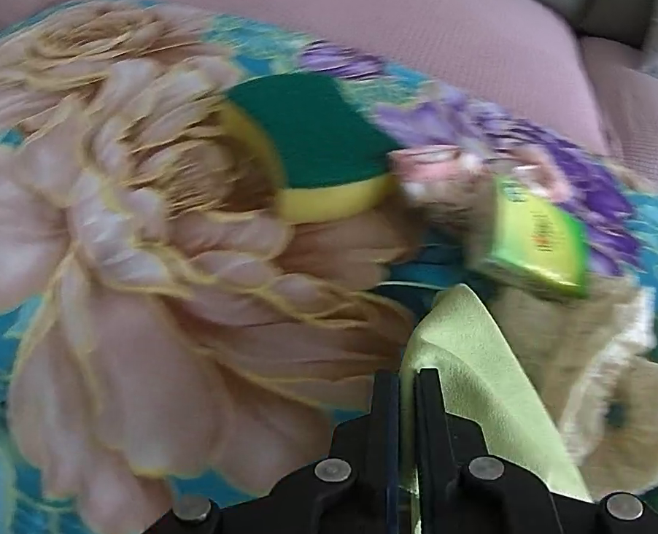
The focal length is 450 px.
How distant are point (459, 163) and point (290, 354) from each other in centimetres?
12.7

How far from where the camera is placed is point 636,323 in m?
0.16

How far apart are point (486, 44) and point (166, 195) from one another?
379 mm

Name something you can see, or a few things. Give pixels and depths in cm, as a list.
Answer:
- light green cloth [473,385]: 11.5 cm
- green-and-yellow sponge [314,153]: 21.1 cm
- floral blanket [109,240]: 19.7 cm

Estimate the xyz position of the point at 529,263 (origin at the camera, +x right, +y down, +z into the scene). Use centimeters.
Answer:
(8.8, -0.1, 18.4)

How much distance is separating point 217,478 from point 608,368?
161mm

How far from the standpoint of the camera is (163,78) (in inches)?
10.85

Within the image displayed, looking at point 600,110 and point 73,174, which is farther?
point 600,110

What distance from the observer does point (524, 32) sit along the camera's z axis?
1.578 ft

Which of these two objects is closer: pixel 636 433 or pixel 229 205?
pixel 636 433

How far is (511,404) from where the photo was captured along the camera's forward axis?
11.5cm

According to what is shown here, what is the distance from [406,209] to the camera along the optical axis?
23.8 cm

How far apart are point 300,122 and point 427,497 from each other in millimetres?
193

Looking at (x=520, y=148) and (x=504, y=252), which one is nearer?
(x=504, y=252)

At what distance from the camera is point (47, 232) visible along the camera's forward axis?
0.634ft

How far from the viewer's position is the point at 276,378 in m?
0.17

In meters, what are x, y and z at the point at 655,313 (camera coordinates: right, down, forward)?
(0.186, 0.027, 0.208)

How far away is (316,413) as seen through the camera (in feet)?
0.54
